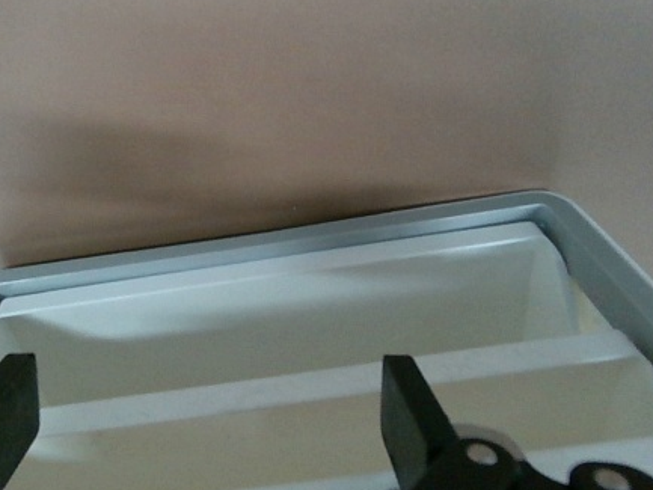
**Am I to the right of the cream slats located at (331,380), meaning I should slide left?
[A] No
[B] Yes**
A

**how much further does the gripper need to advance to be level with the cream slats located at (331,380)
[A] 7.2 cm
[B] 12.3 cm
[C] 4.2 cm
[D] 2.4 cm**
C

